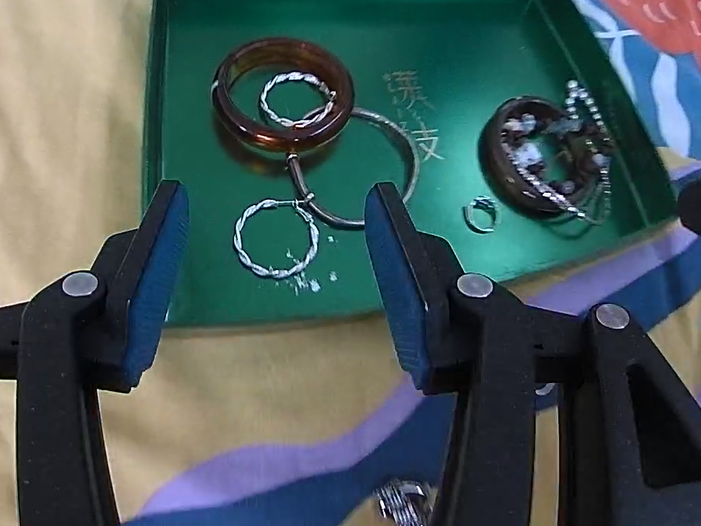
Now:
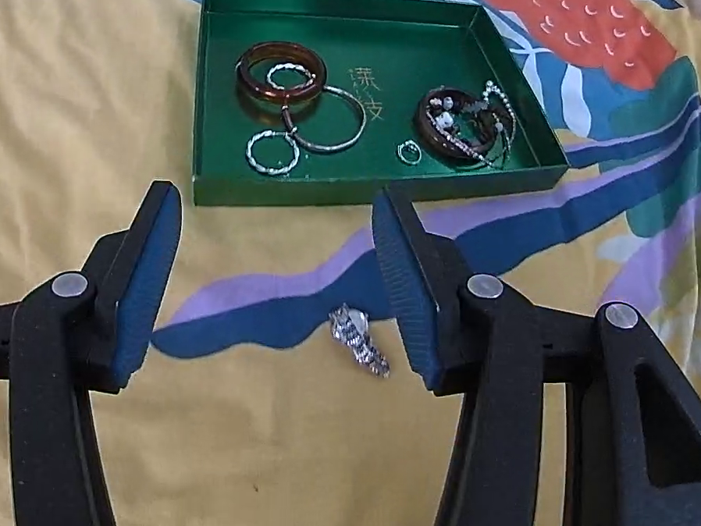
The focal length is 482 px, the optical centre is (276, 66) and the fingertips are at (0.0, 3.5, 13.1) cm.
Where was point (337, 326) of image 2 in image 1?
[383, 506]
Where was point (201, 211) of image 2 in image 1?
[171, 349]
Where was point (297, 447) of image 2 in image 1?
out of view
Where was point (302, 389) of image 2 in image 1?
out of view
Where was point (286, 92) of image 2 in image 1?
[293, 133]
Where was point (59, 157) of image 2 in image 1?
out of view
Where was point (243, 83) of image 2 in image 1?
[223, 117]
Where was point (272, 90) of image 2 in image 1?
[270, 130]
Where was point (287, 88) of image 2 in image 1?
[294, 123]
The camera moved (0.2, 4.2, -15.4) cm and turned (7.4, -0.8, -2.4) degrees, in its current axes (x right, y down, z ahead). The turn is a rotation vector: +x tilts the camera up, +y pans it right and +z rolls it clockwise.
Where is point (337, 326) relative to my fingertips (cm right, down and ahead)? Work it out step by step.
Same point in image 1: (383, 506)
Lens distortion: too large to triangulate
Estimated depth ≈ 26.0 cm
Right of the camera ≈ 3.7 cm
Down from the camera ≈ 15.7 cm
From the fingertips = (right, down, depth) - fingertips = (3.7, 15.7, 26.0) - (0.0, 3.5, 13.1) = (3.7, 12.2, 12.9) cm
Would the fingertips close on that exact spot? no
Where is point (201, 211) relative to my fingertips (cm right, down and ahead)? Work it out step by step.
Same point in image 1: (171, 349)
Lens distortion: too large to triangulate
Estimated depth ≈ 31.6 cm
Right of the camera ≈ -5.1 cm
Down from the camera ≈ 9.9 cm
From the fingertips = (right, down, depth) - fingertips = (-5.1, 9.9, 31.6) - (0.0, 3.5, 13.1) = (-5.1, 6.4, 18.5) cm
Would the fingertips close on that exact spot? no
